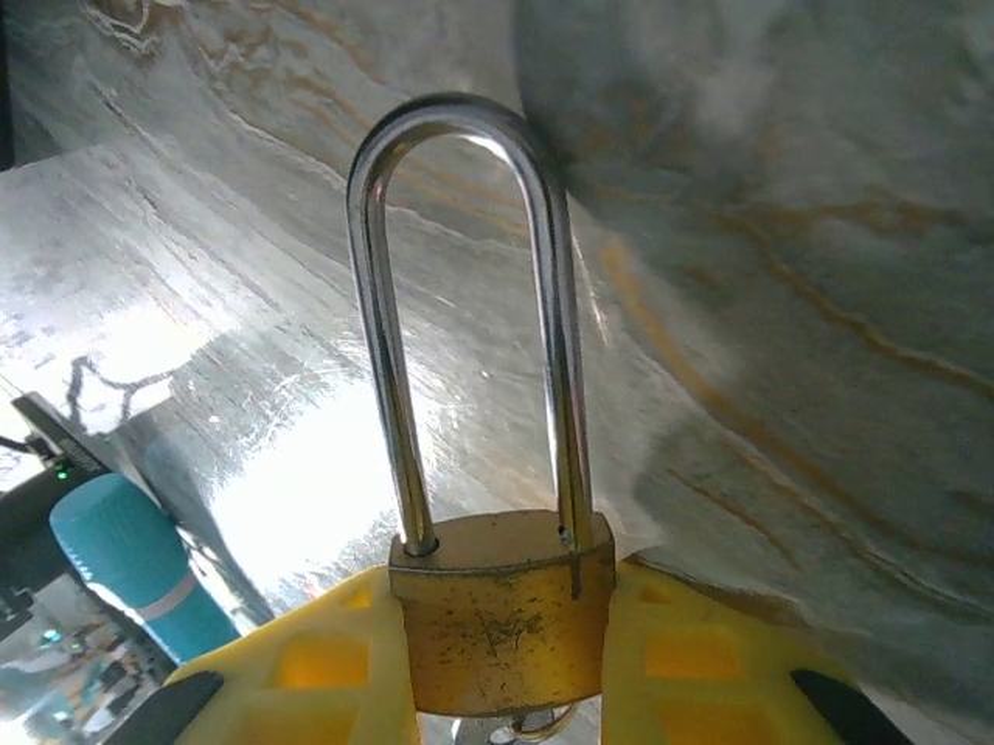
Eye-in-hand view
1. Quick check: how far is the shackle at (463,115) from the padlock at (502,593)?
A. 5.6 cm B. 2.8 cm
A
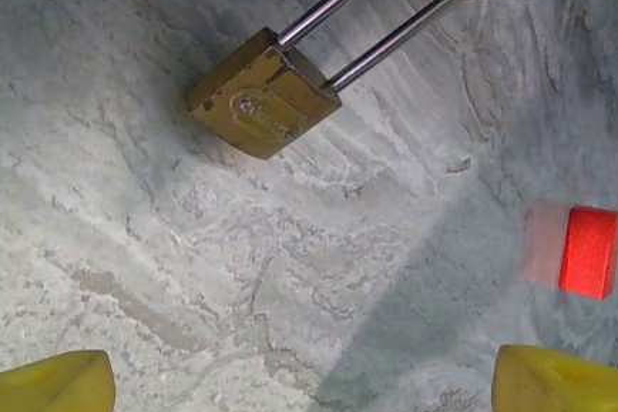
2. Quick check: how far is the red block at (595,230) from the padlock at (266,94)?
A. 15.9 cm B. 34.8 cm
B
